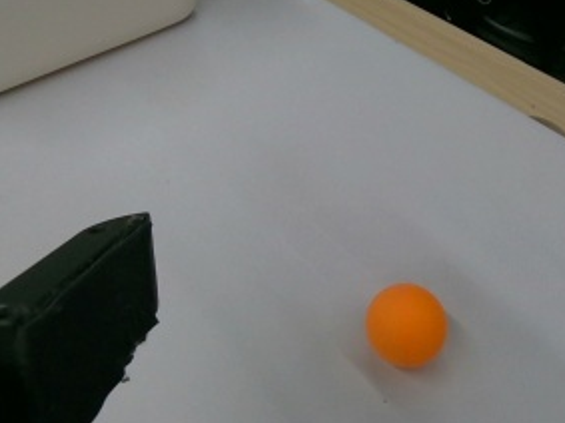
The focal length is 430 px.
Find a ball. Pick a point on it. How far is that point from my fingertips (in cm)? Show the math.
Where the fingertips would meet: at (356, 228), depth ≈ 11.2 cm
Ball: at (408, 324), depth ≈ 19.4 cm
Forward = object depth − fingertip depth = 19.4 − 11.2 = 8.2 cm
Right of the fingertips ≈ 3.0 cm
Down from the fingertips ≈ 4.9 cm
Total distance = √(forward² + right² + down²) = √(8.2² + 3.0² + 4.9²) = 10.0 cm
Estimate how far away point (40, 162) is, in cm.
28.9
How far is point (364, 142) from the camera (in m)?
0.313
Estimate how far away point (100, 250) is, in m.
0.073
